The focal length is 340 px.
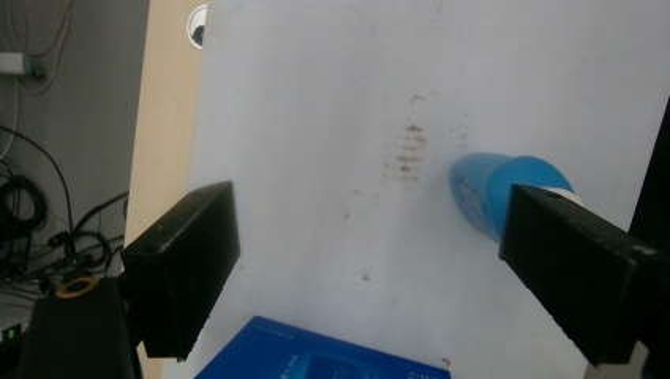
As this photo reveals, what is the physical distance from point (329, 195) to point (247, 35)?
0.210m

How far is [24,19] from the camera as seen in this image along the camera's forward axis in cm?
121.0

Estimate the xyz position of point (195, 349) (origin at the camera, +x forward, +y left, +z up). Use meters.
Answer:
(0.447, 0.184, -0.210)

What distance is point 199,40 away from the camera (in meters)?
0.424

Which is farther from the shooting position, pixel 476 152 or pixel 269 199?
pixel 269 199

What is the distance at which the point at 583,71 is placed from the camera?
1.139 feet

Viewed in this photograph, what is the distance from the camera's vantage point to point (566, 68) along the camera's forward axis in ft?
1.147

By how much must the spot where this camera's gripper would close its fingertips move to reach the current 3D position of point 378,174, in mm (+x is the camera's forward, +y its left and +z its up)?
(276, -39, 25)

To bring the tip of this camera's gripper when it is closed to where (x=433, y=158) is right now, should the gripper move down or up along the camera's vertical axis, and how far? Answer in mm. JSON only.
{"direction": "up", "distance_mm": 42}

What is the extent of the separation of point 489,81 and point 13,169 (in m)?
1.632

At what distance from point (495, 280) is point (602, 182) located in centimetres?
15.0

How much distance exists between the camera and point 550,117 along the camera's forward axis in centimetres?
35.6

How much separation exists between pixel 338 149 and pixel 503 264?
0.732 feet

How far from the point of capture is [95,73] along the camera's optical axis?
3.886ft

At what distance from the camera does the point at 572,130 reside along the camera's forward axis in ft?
1.161

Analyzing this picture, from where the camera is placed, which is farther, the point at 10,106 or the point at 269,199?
the point at 10,106

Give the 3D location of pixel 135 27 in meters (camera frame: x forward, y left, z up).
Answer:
(1.147, 0.675, 0.547)

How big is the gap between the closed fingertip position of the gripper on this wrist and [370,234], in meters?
0.289

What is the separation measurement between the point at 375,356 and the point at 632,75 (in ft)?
1.318

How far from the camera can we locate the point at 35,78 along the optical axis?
4.008ft

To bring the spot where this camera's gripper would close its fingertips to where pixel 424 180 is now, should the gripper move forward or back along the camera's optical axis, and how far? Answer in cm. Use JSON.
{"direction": "forward", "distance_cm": 26.9}

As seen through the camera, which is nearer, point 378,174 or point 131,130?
point 378,174

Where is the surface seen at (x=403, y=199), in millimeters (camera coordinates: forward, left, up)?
(388, -77, -11)

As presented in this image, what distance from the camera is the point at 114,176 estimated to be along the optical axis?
1.201 meters
